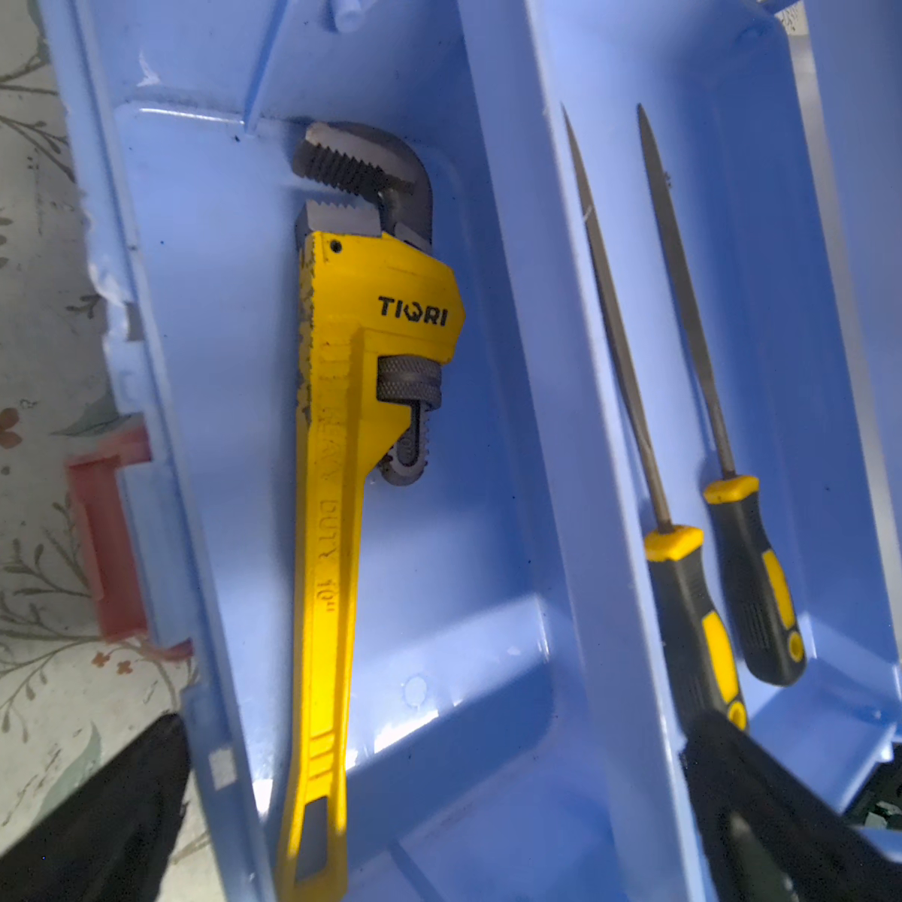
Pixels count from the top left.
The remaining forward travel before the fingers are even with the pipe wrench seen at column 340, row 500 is 3.4in.
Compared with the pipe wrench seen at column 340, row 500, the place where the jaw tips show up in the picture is lower.
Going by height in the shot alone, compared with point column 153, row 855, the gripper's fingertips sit higher.
